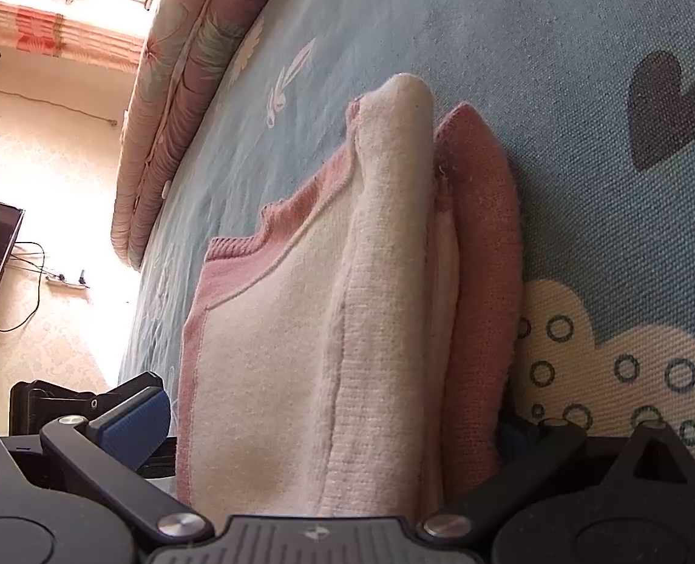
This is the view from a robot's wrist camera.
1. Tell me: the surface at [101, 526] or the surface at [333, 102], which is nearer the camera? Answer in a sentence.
The nearer to the camera, of the surface at [101, 526] and the surface at [333, 102], is the surface at [101, 526].
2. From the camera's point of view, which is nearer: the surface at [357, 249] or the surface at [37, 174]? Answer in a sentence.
Out of the surface at [357, 249] and the surface at [37, 174], closest to the camera is the surface at [357, 249].
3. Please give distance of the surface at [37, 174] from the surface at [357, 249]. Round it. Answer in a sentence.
The direct distance between the surface at [37, 174] and the surface at [357, 249] works out to 258 centimeters.
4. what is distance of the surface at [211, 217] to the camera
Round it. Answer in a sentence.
Along the camera's viewing axis, the surface at [211, 217] is 58 centimeters out.
